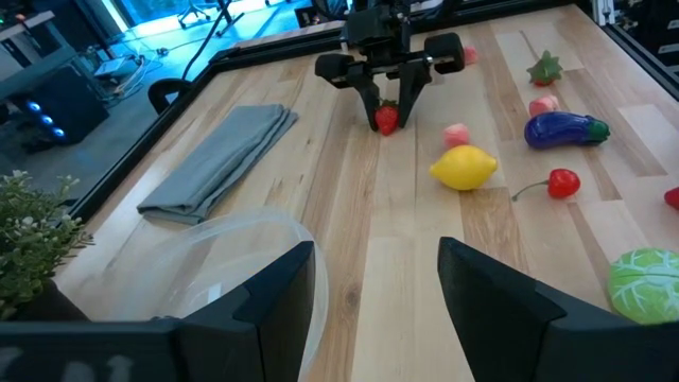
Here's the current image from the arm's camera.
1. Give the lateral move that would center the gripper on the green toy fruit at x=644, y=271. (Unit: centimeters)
right 17.8 centimeters
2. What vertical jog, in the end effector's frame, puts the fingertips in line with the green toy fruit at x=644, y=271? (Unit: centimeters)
down 6.2 centimeters
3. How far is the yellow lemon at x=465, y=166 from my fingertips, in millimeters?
approximately 246 millimeters
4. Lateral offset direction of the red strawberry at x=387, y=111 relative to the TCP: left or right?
right
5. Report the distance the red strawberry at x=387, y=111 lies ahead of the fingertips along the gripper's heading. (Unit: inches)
approximately 14.1 inches
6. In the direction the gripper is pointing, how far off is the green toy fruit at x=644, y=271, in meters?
approximately 0.088 meters
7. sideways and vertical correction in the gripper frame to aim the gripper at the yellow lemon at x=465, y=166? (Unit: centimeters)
right 10.5 centimeters, down 3.1 centimeters
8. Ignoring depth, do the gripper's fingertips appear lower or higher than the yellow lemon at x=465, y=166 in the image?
lower
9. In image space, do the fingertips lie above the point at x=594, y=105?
no
